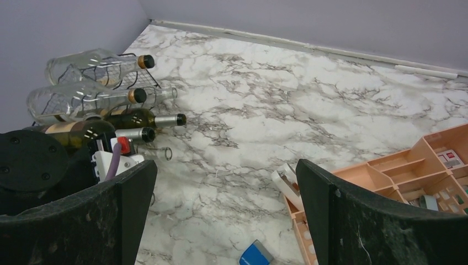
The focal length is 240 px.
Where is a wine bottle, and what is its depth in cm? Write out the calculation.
Location: (65, 102)
Edges: (83, 81), (89, 116)
Size in the image = sqrt((89 - 83)**2 + (116 - 81)**2) = 36 px
Real size ~ 7.5 cm
Distance from the camera = focal length * real size / size in the image = 240 * 7.5 / 36 = 50.0 cm
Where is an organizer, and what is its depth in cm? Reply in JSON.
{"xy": [384, 171], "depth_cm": 40.5}
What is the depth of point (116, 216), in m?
0.097
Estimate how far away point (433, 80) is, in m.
0.528
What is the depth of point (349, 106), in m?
0.540
